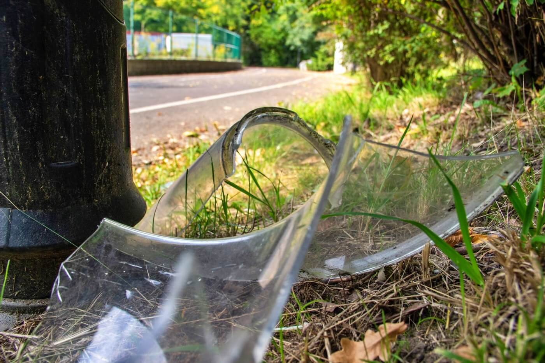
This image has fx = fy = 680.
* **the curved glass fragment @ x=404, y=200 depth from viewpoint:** 0.639 metres
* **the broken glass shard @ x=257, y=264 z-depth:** 0.561 metres
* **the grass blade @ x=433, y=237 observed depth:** 0.509 metres
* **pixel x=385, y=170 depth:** 0.632 metres
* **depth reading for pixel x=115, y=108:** 0.660 metres
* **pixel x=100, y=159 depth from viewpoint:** 0.647 metres
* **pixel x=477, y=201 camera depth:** 0.583 metres
